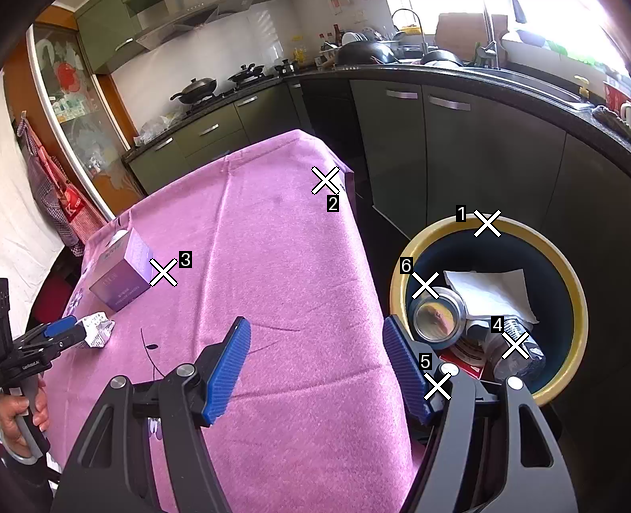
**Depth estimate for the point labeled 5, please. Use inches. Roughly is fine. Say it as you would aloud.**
three inches

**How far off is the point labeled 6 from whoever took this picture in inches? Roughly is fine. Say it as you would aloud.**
eleven inches

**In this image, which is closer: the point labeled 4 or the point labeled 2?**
the point labeled 4

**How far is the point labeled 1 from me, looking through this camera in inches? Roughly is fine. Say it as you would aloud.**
ten inches

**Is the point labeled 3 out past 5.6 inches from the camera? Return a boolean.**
true

